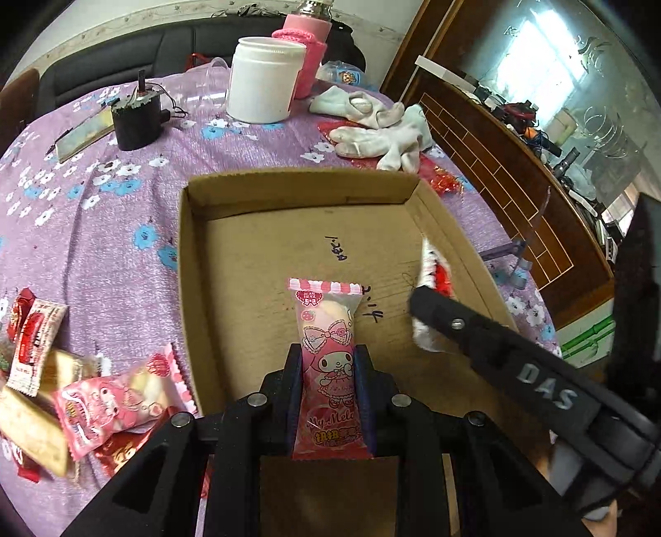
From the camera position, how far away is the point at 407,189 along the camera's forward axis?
0.730 feet

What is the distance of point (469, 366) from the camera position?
0.560 feet

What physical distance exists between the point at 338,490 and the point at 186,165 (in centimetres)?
27.5

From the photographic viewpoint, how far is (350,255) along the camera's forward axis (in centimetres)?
18.9

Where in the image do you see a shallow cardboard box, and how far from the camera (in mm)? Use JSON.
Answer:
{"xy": [298, 186], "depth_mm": 177}

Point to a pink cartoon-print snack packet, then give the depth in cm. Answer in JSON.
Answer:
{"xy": [329, 372], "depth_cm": 11.2}

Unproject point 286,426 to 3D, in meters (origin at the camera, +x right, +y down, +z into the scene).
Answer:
(-0.013, 0.045, 0.071)

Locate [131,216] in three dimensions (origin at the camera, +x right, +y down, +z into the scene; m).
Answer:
(-0.151, -0.053, 0.149)

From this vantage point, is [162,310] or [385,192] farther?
[385,192]

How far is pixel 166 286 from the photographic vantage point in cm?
13.7

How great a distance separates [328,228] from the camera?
0.641 feet

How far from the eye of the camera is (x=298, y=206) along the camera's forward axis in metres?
0.195

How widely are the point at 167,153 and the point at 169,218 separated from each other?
95 mm

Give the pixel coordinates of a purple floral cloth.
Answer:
[103, 231]

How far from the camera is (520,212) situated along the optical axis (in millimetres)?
615

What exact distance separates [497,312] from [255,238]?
197mm

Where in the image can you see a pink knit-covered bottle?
(308,46)

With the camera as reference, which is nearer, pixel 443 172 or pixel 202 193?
pixel 202 193

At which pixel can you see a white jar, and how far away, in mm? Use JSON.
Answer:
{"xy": [265, 79], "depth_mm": 204}

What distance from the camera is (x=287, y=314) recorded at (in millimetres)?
154

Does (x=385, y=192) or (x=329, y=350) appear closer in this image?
(x=329, y=350)

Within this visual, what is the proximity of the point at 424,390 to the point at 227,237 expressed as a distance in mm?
172
